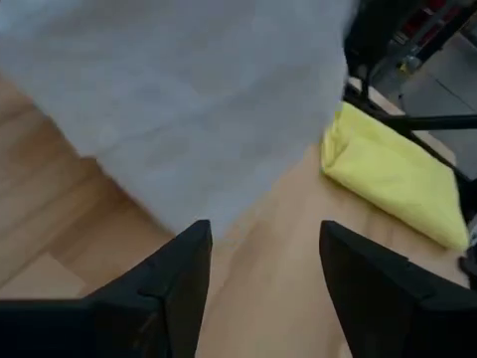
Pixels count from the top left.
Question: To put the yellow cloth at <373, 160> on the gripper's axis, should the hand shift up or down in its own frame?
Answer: Move the gripper down.

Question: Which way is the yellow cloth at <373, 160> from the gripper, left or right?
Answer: Easy: right.

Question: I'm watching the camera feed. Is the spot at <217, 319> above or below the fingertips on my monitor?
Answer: The spot at <217, 319> appears below the fingertips in the image.

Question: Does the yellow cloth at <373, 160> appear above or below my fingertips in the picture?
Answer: In the picture, the yellow cloth at <373, 160> is above the fingertips.

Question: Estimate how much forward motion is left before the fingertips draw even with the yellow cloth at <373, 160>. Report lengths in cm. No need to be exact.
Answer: Something like 38 cm.

